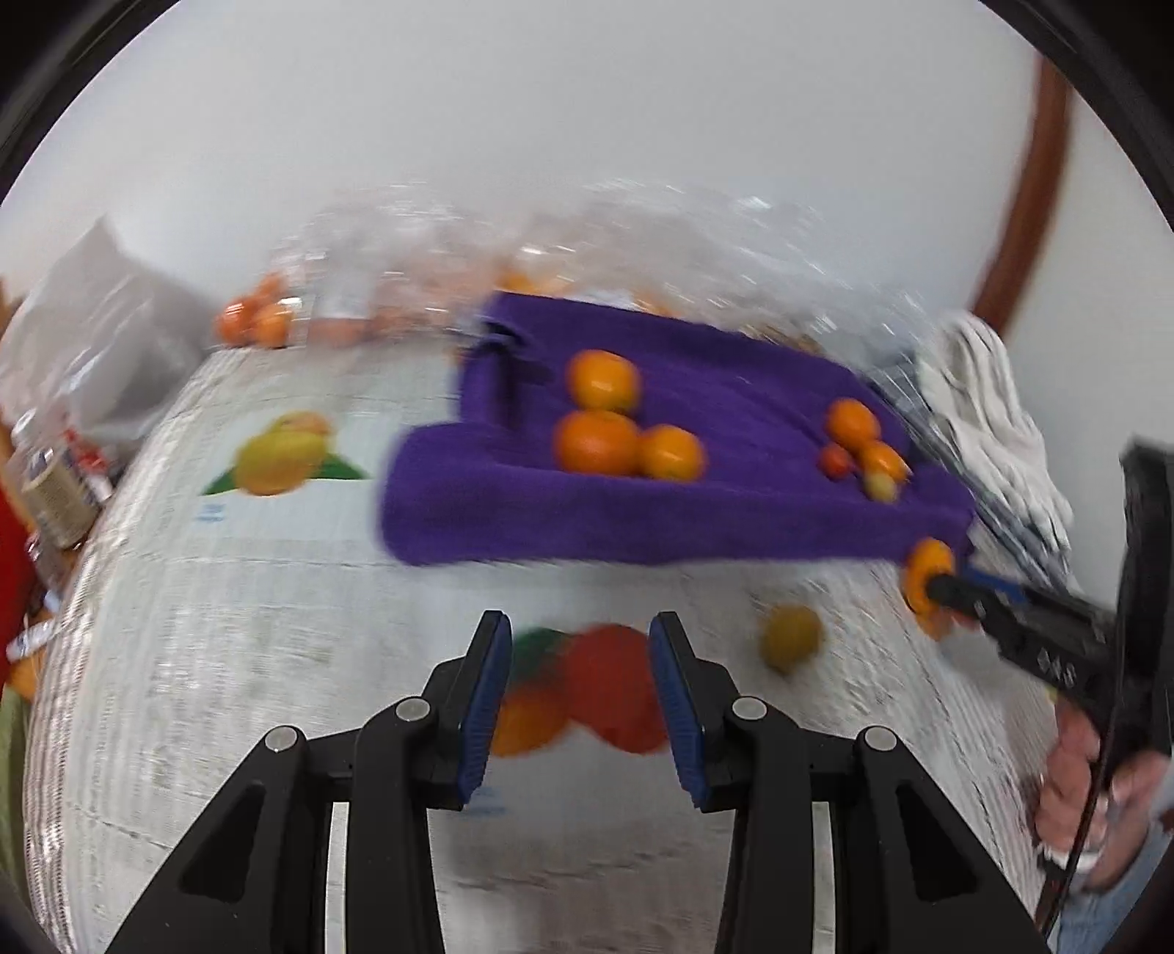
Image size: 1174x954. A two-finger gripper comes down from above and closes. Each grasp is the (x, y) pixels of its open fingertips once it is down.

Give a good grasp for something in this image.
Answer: [[746, 604], [820, 684]]

